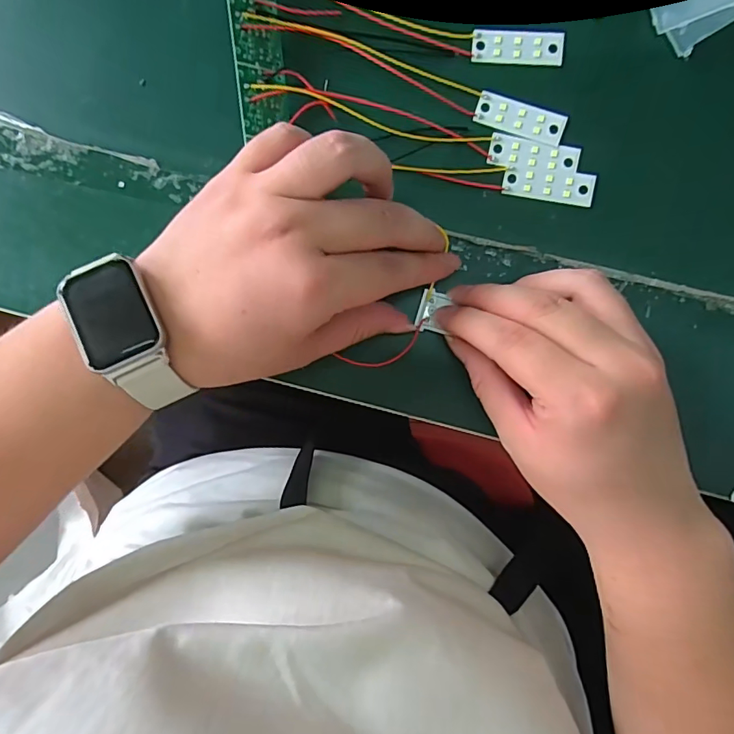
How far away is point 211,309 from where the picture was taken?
0.196 meters

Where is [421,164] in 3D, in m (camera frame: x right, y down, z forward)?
(0.028, -0.104, 0.250)

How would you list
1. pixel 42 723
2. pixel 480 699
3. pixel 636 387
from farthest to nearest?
pixel 480 699, pixel 636 387, pixel 42 723

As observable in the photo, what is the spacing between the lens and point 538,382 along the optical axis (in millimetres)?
201

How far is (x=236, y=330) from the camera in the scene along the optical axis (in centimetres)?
19.6

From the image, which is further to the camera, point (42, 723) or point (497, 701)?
point (497, 701)

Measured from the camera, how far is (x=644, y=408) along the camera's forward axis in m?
0.191

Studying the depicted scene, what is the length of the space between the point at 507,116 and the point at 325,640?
0.264 m

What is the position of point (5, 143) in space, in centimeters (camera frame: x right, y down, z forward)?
(-19.5, -12.1, 26.3)

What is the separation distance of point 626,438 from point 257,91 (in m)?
0.233

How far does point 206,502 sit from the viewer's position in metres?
0.326

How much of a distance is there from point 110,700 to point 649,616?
21.5cm

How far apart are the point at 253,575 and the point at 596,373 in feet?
0.605

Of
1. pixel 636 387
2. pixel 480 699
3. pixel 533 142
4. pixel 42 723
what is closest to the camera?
pixel 42 723

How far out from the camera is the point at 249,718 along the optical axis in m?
0.165

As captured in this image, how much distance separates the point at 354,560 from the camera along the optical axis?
0.252 meters

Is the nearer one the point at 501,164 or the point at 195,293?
the point at 195,293

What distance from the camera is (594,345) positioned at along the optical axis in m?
0.200

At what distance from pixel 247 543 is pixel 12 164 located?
0.242m

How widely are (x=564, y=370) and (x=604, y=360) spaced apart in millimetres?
17

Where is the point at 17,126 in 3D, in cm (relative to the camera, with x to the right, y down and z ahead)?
(-18.8, -13.0, 26.2)

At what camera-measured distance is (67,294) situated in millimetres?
191
